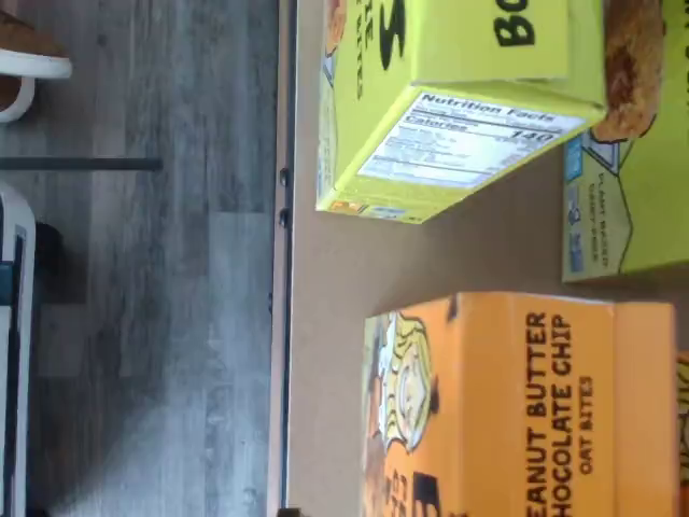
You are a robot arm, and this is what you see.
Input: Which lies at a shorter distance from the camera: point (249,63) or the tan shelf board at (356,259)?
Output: the tan shelf board at (356,259)
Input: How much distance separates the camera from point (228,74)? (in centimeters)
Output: 102.4cm
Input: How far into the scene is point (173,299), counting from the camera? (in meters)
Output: 0.972m
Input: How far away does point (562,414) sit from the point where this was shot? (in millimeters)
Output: 139mm
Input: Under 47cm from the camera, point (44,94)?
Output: no
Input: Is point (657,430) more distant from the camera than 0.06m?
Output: yes
